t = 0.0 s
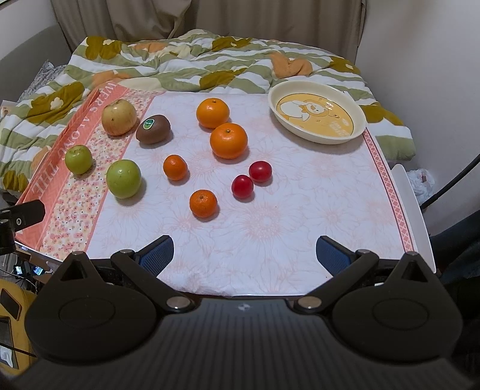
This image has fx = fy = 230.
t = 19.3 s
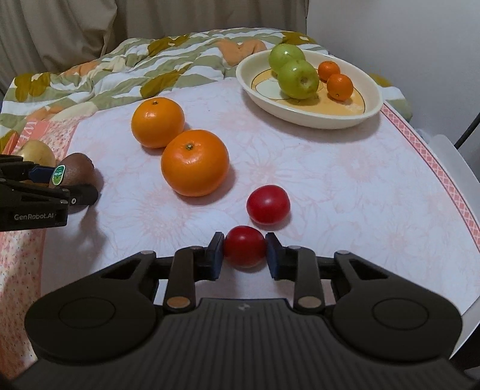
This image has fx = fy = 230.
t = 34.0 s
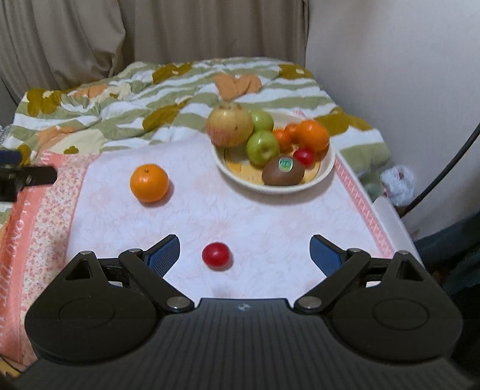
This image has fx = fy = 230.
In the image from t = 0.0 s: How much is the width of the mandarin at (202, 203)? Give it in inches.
approximately 1.4 inches
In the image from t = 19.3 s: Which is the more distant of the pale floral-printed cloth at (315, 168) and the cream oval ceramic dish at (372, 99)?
the cream oval ceramic dish
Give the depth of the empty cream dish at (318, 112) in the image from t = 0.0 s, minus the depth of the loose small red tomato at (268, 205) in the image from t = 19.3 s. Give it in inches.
10.8 inches
